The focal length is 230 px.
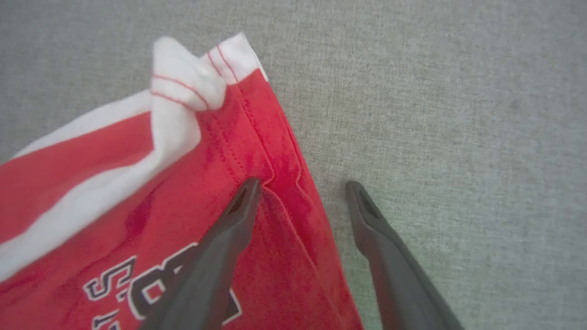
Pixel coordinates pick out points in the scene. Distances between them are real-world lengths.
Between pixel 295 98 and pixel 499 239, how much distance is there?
10.4 cm

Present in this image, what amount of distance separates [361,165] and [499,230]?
63 millimetres

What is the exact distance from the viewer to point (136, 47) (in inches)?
4.14

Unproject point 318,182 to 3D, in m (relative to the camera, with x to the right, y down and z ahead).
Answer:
(0.010, 0.008, 0.097)

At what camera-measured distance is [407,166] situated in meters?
0.095

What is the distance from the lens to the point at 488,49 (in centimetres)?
9.9

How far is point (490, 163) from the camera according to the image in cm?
9.4

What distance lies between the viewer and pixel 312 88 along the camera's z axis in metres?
0.100

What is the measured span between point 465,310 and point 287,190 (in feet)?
0.289

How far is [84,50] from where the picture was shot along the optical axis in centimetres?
10.6

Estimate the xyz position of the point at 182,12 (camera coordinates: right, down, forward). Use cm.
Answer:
(-5.4, -7.2, 10.7)

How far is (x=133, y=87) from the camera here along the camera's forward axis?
0.103 m

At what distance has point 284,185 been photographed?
9.9 cm

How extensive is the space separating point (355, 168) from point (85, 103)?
0.419ft

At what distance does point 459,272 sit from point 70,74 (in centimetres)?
19.7

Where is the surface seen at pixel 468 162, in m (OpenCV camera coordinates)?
(0.073, -0.001, 0.095)

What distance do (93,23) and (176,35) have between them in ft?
0.151

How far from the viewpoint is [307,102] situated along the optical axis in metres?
0.100
